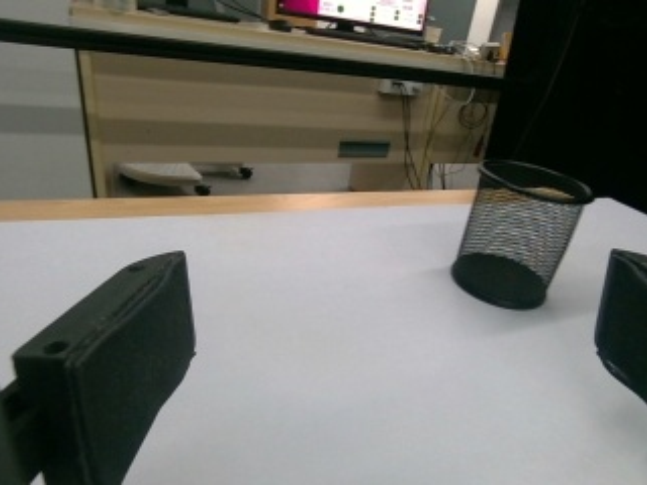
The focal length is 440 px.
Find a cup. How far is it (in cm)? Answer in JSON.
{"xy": [528, 205], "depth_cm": 31.5}
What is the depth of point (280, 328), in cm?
29.0
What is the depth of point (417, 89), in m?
1.60
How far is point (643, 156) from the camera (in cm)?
117.8
